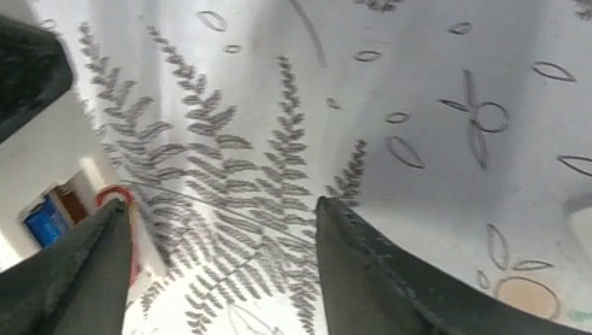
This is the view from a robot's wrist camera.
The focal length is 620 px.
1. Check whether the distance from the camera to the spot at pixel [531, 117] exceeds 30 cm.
No
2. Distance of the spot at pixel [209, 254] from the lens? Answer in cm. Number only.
18.7
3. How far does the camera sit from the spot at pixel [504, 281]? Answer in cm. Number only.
14.3
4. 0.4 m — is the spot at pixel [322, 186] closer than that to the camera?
Yes
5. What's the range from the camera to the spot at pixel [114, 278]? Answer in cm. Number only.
12.1
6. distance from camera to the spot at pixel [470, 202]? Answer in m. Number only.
0.141
